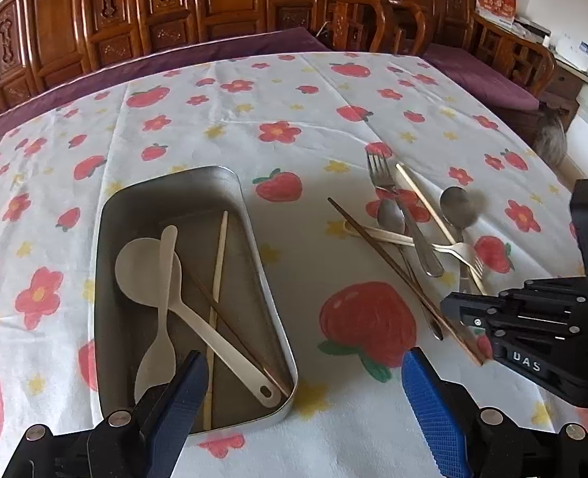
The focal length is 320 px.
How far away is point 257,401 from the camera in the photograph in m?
0.201

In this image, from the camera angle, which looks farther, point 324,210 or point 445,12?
point 445,12

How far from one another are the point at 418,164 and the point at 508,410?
30.0cm

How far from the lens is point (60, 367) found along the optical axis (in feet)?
0.666

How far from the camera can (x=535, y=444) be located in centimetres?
5.5

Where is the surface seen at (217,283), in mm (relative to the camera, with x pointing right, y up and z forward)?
(-63, -36, 257)

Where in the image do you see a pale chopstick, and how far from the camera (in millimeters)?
(216, 292), 252 millimeters

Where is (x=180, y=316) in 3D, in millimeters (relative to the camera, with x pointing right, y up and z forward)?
(-84, -55, 219)

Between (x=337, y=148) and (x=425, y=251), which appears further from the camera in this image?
(x=337, y=148)

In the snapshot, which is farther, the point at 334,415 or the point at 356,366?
the point at 356,366

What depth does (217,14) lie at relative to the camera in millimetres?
983

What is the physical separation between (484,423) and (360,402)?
0.507 ft

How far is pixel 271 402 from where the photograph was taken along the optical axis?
196 millimetres

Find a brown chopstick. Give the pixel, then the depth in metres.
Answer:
[390,261], 0.278 metres

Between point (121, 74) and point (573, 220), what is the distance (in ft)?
3.855

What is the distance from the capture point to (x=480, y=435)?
62 millimetres

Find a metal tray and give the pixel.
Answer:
(278, 313)

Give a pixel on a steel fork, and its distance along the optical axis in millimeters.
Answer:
[420, 242], 277 millimeters

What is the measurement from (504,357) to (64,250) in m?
0.401

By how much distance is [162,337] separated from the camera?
0.714 feet

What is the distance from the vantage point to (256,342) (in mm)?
229
